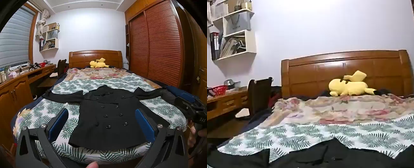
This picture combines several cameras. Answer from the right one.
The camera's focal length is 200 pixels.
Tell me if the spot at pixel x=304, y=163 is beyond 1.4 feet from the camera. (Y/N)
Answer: Y.
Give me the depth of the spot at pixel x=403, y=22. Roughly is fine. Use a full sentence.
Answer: The distance between the camera and the spot at pixel x=403, y=22 comes out to 7 feet.
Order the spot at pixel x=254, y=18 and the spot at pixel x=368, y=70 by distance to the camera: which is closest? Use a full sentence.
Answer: In the depth comparison of the spot at pixel x=254, y=18 and the spot at pixel x=368, y=70, the closer one is the spot at pixel x=368, y=70.
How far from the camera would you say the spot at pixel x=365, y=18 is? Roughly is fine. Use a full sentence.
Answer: The distance between the camera and the spot at pixel x=365, y=18 comes out to 7 feet.
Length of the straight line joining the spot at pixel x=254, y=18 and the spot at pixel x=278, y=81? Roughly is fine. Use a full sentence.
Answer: Taking depth into account, the spot at pixel x=254, y=18 and the spot at pixel x=278, y=81 are 3 feet apart.
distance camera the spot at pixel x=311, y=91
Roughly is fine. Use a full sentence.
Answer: Looking through the camera, the spot at pixel x=311, y=91 is about 7 feet away.
